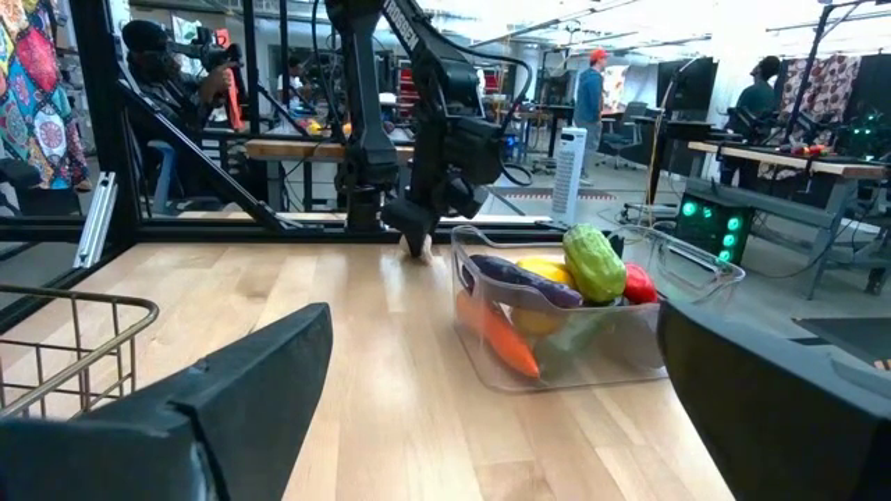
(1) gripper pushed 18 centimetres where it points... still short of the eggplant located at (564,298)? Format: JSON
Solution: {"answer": true}
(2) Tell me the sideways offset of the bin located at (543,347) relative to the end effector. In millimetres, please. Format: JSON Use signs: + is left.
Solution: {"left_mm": -76}
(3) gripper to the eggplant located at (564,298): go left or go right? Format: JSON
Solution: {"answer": "right"}
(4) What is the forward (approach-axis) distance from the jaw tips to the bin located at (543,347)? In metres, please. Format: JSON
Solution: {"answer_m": 0.244}
